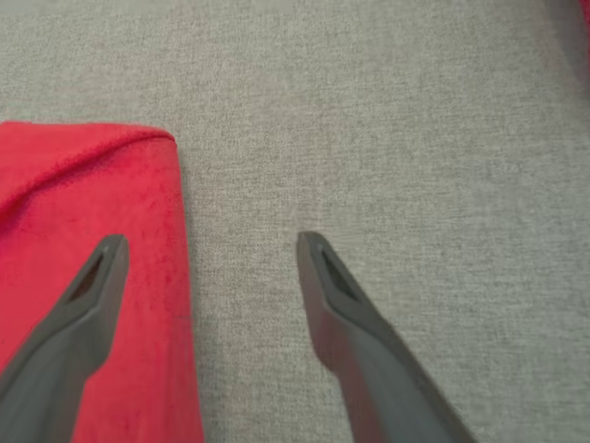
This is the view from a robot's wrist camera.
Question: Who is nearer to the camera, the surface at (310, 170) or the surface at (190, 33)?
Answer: surface at (310, 170)

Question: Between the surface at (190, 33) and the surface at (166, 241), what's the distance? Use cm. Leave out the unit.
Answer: 12.0

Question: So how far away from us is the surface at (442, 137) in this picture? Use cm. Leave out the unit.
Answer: 18.2

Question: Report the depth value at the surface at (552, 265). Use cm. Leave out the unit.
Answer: 16.3

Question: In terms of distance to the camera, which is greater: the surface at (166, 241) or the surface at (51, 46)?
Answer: surface at (51, 46)

